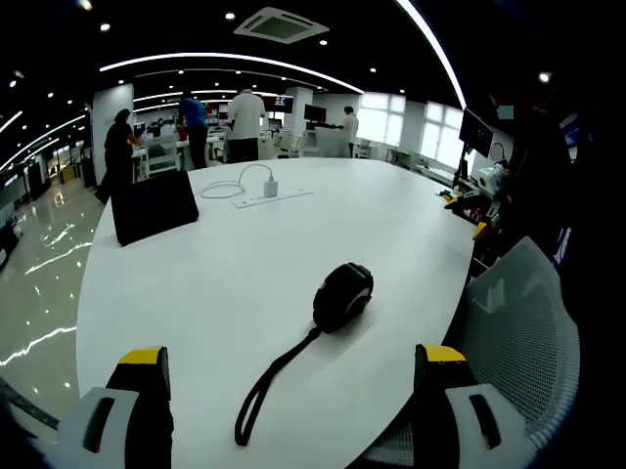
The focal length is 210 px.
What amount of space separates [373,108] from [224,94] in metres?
4.829

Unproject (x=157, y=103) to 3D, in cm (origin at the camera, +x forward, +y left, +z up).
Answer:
(421.7, 456.8, 459.6)

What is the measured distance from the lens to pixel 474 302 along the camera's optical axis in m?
0.315

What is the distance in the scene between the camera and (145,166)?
2218 millimetres

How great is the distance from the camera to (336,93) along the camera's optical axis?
5.733 metres

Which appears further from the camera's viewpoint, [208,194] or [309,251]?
[208,194]

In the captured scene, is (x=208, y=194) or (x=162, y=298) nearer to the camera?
(x=162, y=298)

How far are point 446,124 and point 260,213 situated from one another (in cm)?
596.3

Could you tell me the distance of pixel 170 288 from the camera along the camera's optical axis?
297 mm

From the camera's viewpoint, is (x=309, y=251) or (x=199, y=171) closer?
(x=309, y=251)

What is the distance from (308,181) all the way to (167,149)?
103.77 inches

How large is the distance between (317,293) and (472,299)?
36.9 cm

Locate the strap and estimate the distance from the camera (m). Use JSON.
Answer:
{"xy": [273, 371], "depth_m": 0.212}

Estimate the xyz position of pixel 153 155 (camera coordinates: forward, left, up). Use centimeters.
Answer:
(220.2, 211.4, 130.4)

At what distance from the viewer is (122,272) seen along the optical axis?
303mm

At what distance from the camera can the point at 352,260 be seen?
1.360 ft

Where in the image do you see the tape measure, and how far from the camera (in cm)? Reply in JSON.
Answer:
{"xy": [342, 296], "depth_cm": 23.9}

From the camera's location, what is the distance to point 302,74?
450.8 cm

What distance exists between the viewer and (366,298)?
0.277 m
